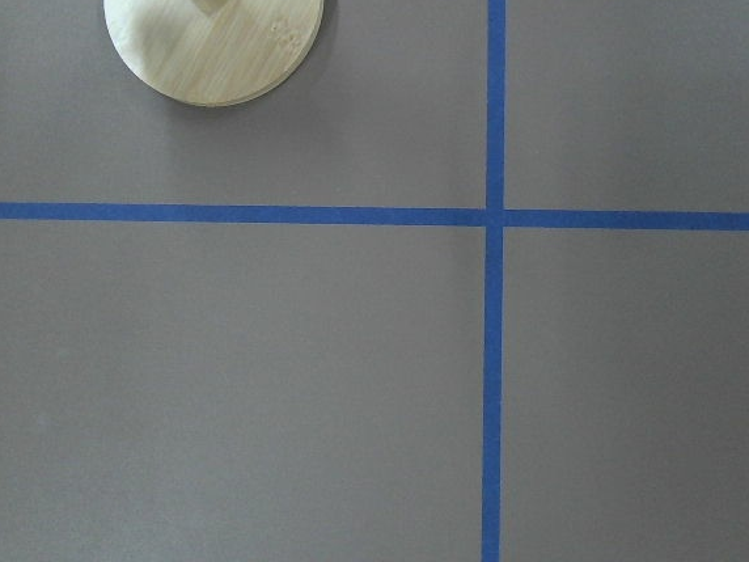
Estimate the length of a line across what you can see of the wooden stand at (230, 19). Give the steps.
Actual size ≈ 12.6 cm
Edges: (106, 19), (320, 19)
Size in the image = 320 - 106 = 214 px
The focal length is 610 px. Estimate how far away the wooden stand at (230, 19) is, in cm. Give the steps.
Distance from the camera = focal length · actual size / size in the image = 610 · 12.6 / 214 = 35.9 cm
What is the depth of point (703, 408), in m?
0.339
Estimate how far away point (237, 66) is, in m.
0.347
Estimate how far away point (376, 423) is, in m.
0.349
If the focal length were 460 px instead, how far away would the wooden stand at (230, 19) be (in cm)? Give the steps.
Distance from the camera = focal length · actual size / size in the image = 460 · 12.6 / 214 = 27.1 cm
